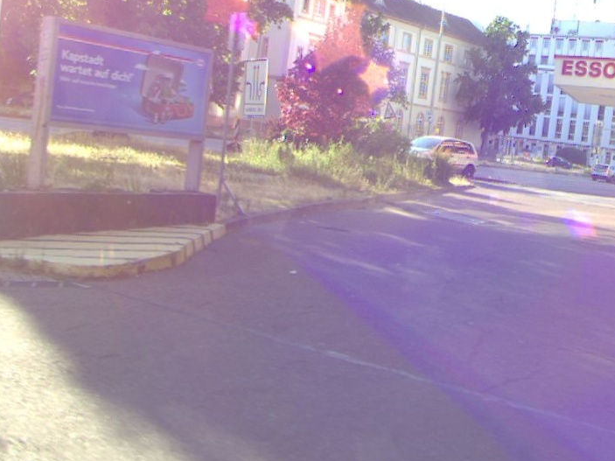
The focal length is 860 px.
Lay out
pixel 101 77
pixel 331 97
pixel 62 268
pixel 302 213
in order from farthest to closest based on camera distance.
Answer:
pixel 331 97 → pixel 302 213 → pixel 101 77 → pixel 62 268

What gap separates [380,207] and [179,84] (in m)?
7.54

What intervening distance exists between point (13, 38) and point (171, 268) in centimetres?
1462

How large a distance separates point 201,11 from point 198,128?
10.6 m

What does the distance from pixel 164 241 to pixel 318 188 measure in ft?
26.2

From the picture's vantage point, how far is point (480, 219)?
1597 cm

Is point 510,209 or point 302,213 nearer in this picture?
point 302,213

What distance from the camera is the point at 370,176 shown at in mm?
19997

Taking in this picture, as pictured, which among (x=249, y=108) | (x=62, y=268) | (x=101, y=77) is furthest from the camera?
(x=249, y=108)

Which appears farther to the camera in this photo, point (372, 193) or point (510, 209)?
point (510, 209)

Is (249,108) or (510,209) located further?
(249,108)

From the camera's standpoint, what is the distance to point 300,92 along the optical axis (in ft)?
74.9

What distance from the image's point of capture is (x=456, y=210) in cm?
1704

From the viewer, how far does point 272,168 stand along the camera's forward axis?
19.3 metres

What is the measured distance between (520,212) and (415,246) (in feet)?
30.3

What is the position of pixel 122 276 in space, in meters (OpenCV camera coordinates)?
(-1.34, 0.32, 6.76)

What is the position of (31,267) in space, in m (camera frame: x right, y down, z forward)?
(-1.96, 0.24, 6.67)

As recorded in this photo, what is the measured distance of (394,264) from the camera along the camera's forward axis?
28.4 feet

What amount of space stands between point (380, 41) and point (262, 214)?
211 feet

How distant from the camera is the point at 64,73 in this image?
8024 mm

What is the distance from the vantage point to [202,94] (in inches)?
362

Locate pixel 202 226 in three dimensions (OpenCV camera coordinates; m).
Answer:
(-1.03, -0.06, 9.08)

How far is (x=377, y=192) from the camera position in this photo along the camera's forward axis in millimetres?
17615
